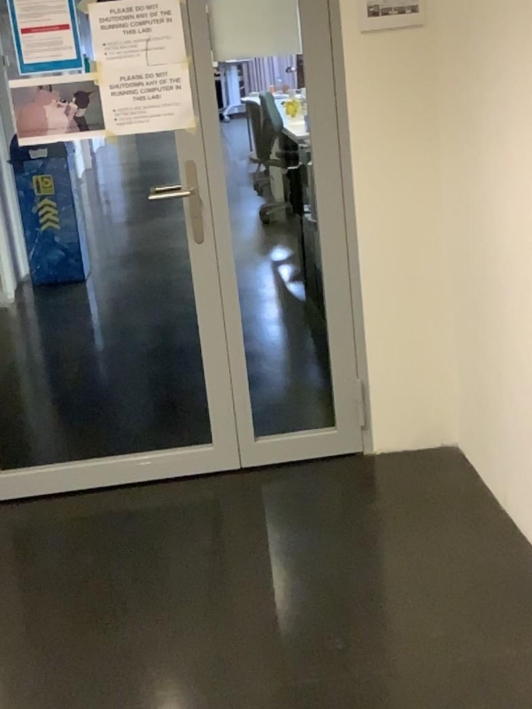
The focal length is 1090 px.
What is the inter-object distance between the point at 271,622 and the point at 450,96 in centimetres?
175

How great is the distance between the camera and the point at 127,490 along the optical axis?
12.9ft

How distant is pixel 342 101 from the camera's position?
3660 millimetres

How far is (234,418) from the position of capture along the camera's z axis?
397 cm

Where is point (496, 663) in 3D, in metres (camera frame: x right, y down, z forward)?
(0.57, 0.76, 2.68)

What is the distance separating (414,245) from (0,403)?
158 cm

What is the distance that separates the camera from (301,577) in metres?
3.20

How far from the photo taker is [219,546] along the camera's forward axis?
11.3ft

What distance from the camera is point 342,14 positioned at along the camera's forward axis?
359 centimetres

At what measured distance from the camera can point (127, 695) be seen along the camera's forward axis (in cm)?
271

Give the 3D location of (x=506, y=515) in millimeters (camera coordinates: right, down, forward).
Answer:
(753, 505, 3404)

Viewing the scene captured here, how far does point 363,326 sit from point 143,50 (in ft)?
3.97

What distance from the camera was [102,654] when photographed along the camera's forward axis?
291 centimetres

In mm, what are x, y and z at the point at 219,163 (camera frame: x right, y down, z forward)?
(-155, -647, 3674)

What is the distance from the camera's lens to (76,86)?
3604 millimetres
